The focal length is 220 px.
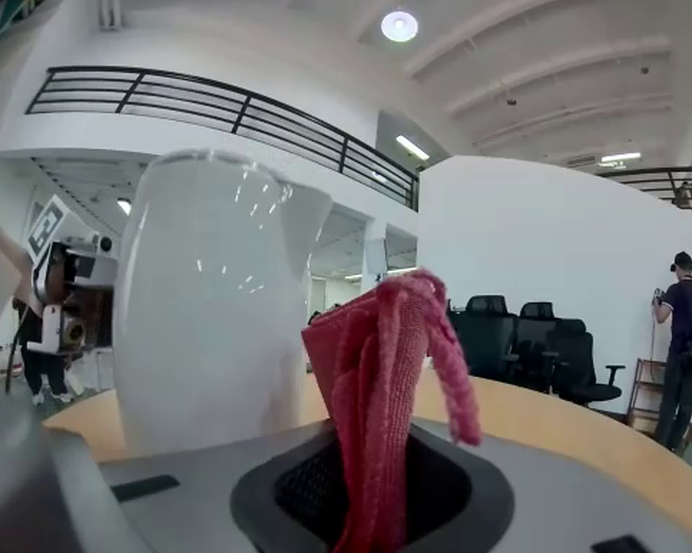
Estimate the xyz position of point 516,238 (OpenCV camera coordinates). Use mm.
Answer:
(2078, -544, 2229)

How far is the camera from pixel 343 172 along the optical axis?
3.233 m

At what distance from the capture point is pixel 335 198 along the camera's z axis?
9.597 feet

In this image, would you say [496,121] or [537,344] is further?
[496,121]

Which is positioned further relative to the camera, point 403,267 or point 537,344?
point 403,267

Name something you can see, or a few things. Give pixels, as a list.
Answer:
- kettle wall (208,307)
- cloth (383,404)

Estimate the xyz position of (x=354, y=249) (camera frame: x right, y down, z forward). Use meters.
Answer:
(0.203, -0.657, 5.419)

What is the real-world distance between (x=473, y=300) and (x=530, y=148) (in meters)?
6.665

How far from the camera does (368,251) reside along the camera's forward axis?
257.8 centimetres

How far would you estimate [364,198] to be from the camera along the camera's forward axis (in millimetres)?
3162

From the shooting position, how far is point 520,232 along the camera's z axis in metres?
2.187

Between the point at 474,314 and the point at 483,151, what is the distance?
21.586 ft

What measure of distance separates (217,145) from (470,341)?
3.225 metres

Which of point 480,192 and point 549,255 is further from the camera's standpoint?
point 480,192

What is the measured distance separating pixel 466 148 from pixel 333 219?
457.4 cm

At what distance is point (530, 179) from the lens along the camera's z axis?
7.009 feet

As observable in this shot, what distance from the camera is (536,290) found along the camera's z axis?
192.7cm

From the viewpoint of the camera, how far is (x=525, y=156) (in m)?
5.091
